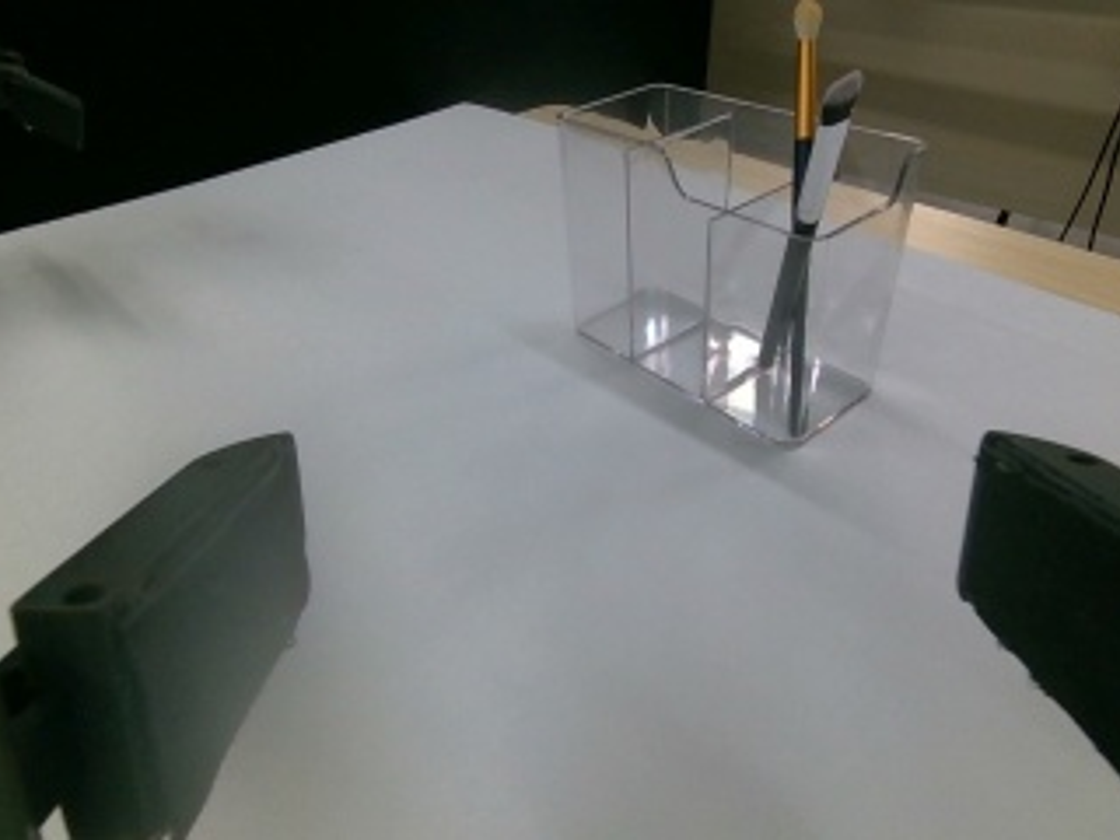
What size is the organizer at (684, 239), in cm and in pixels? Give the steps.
Physical size: about 13.2 cm
Edges: (567, 229), (888, 300)
Size in pixels = sqrt((888 - 567)^2 + (300 - 229)^2) = 329 px
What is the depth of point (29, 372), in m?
0.369
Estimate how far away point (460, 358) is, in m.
0.352
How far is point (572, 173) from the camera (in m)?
0.309
